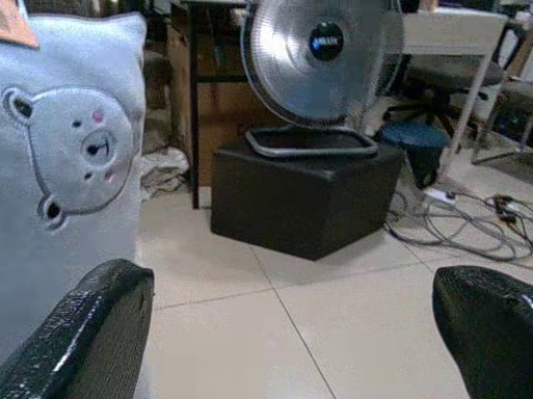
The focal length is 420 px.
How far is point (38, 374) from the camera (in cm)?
6.0
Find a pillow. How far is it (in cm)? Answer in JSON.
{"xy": [37, 129], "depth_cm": 28.0}
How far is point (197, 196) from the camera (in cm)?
139.8
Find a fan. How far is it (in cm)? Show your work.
Pixel: (319, 57)
Opposite edges: (248, 78), (393, 78)
Apparent span = 393 - 248 = 145 px
Real span ~ 39.3 cm
Distance from the camera = focal length * real span / apparent span = 420 * 39.3 / 145 = 113.8 cm
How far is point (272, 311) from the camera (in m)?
1.051
